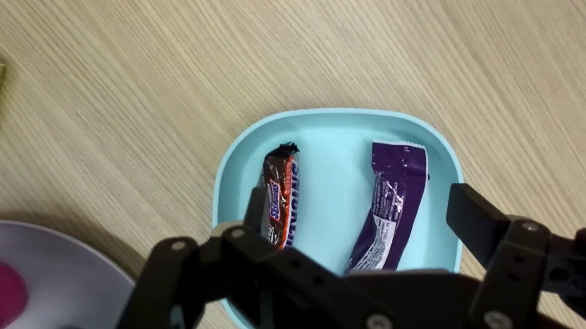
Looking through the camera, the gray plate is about 269 millimeters away.
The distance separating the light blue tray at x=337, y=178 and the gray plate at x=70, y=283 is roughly 230 millimeters.
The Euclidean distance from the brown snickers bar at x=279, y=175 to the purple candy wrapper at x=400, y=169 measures 91 millimeters.
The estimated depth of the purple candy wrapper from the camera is 253 millimeters.
